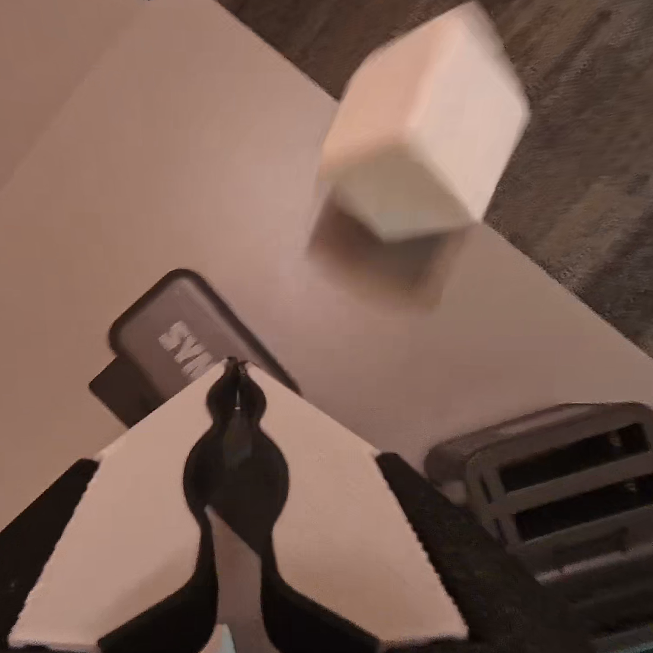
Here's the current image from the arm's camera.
**Question:** how far past the spot at (84, 38) is the spot at (233, 10), depth-wise
A: 2539 millimeters
B: 846 millimeters
C: 1465 millimeters
D: 488 millimeters
**Answer:** B

**Question:** Compute the depth of the spot at (459, 25) in camera coordinates.
A: 196 millimeters
B: 108 millimeters
**Answer:** A

**Question:** Depth-wise, the spot at (550, 553) or the spot at (187, 30): which comes first?
A: the spot at (187, 30)
B: the spot at (550, 553)
**Answer:** B

**Question:** Could you estimate how far the spot at (504, 617) is from the camera?
A: 240 millimeters
B: 66 millimeters
C: 125 millimeters
D: 458 millimeters
**Answer:** B

